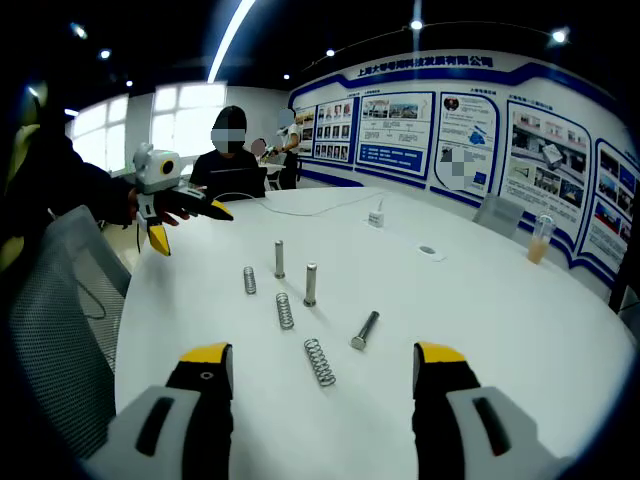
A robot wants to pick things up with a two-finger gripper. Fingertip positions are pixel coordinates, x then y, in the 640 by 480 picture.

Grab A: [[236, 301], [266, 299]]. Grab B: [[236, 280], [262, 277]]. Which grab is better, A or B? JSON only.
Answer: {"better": "B", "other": "misses"}

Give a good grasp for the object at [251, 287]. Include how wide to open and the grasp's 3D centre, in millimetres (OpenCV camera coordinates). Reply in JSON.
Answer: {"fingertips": [[237, 283], [262, 280]], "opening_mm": 37, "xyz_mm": [-108, 52, 292]}

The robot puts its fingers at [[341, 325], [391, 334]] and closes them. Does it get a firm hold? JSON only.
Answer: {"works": true}

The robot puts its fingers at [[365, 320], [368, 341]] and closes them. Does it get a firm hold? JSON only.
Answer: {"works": false, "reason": "too_narrow"}

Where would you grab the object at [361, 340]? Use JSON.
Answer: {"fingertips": [[354, 324], [379, 336]]}

